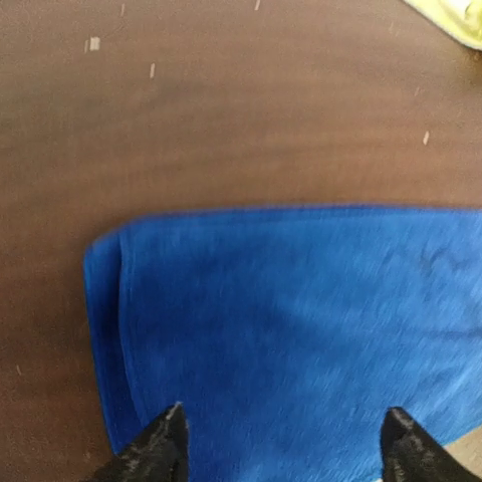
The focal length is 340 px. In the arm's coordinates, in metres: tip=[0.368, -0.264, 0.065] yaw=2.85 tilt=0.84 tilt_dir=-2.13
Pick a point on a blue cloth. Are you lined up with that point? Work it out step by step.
Blue cloth: at (290, 323)
Going straight down, the gripper lands at: (255, 412)
Offset right in the image: about 0.016 m
Offset up in the image: about 0.039 m
Image right, in the arm's axes = (cos(yaw), sin(yaw)) = (cos(2.85), sin(2.85)) = (-0.958, 0.287)
Image up, in the arm's axes = (-sin(yaw), cos(yaw)) = (-0.287, -0.958)
Move = offset right * image right + offset up * image up = 0.016 * (-0.958, 0.287) + 0.039 * (-0.287, -0.958) = (-0.027, -0.033) m
New position = tip + move = (0.368, -0.264) + (-0.027, -0.033) = (0.341, -0.297) m
Length of the move = sqrt((-0.027)^2 + (-0.033)^2) = 0.043 m
Lined up (within 0.02 m)? 0.043 >= 0.02, so no
